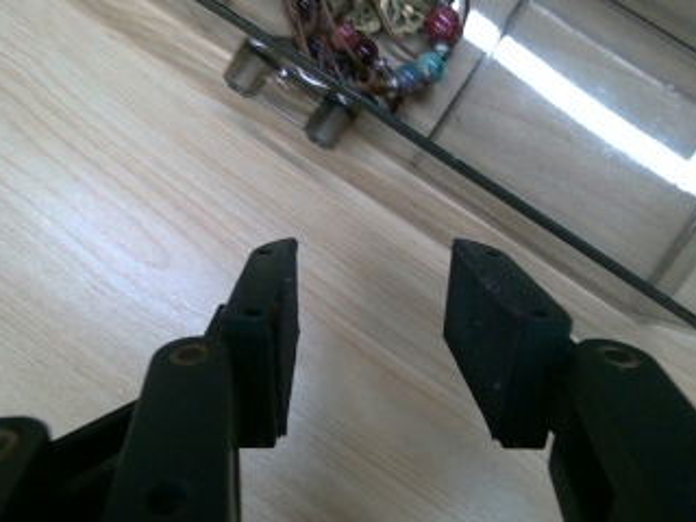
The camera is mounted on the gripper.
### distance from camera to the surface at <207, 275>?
13.7 centimeters

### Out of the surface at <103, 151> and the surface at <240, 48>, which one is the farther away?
the surface at <103, 151>

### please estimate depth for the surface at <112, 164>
13.8 centimeters

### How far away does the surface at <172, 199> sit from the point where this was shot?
13.8 centimeters

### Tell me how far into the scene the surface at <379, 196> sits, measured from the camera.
13.5 centimeters

